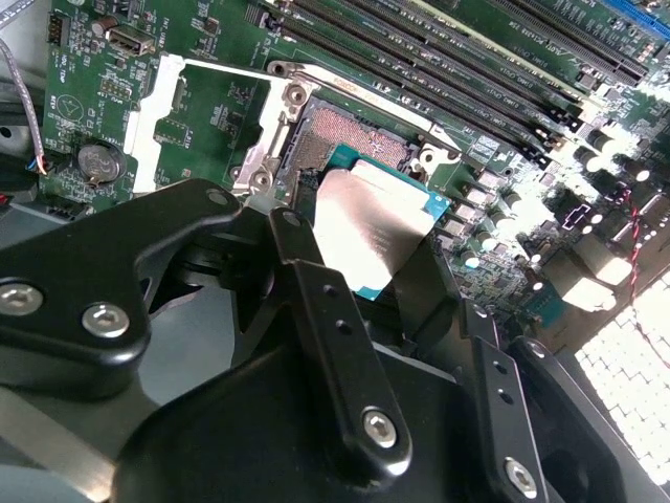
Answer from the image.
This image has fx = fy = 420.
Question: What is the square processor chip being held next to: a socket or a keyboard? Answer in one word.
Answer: Socket

Question: Is the surface at x=438, y=293 more in the foreground than the surface at x=19, y=232? Write 1 for yes and 0 for no.
Answer: 1

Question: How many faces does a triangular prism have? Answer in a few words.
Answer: Five faces

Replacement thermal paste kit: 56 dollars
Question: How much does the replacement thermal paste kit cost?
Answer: 56 dollars

Question: How far does the surface at x=558, y=73 lie from the point of view of this shot (centimetres)?
Answer: The surface at x=558, y=73 is at a depth of 18.7cm.

Question: depth of the cpu located at x=372, y=224
I need it in centimetres.
Answer: The camera is separated from the cpu located at x=372, y=224 by 14.9cm.

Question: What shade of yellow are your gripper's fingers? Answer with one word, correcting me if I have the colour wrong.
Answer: Black

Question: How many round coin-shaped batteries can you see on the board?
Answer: There is one coin-shaped battery on the board.

Question: please estimate depth for the surface at x=442, y=46
I need it in centimetres.
Answer: The estimated depth of the surface at x=442, y=46 from the camera is 17.8cm.

